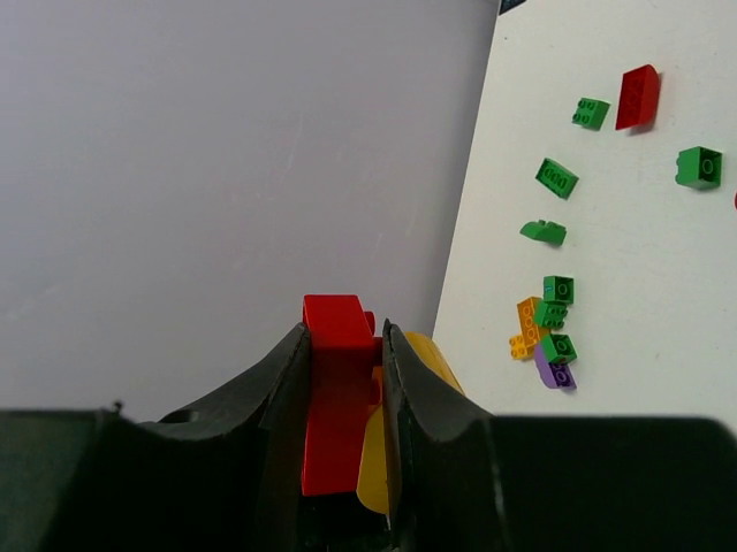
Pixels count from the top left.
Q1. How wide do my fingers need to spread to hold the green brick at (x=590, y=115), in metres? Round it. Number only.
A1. 0.03

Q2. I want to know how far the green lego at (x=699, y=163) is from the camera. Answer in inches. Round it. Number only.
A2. 16

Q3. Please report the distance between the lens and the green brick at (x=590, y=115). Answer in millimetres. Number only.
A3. 545

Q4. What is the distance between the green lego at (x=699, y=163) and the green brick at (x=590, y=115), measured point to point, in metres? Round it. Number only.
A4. 0.17

